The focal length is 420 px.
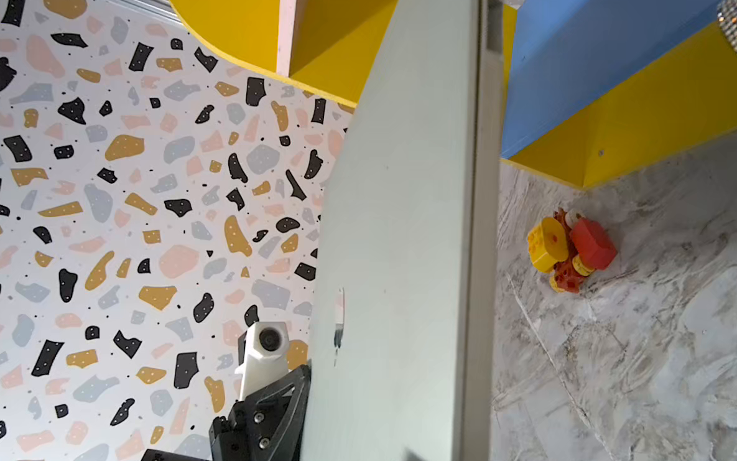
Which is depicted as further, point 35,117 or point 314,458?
point 35,117

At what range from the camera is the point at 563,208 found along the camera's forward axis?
57.6 centimetres

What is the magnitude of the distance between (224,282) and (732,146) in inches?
30.68

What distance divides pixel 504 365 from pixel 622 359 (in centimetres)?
24.4

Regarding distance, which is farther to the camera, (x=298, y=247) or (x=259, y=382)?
(x=298, y=247)

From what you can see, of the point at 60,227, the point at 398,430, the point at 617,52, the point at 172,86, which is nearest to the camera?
the point at 398,430

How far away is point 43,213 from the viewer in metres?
0.79

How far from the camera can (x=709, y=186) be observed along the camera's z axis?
1.165 ft

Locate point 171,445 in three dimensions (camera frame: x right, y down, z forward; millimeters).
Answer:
(-319, 336, 749)

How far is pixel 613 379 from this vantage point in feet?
1.37

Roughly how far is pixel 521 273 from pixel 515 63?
30.3cm

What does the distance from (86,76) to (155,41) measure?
0.411ft

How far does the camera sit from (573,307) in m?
0.51

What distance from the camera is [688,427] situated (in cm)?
32.1

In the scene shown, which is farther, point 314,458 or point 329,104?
point 329,104

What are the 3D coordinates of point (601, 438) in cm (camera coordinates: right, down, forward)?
(25.7, 21.4, 41.6)

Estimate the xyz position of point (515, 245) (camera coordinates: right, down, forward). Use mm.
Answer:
(256, 24, 687)

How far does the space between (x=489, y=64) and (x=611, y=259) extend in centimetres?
44.3

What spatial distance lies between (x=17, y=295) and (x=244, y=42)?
58.8cm

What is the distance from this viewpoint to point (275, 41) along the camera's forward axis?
46.2 centimetres

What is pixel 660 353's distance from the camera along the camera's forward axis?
367 millimetres

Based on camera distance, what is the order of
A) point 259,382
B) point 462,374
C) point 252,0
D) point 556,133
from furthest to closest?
point 556,133 → point 252,0 → point 259,382 → point 462,374

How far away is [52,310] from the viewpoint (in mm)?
764
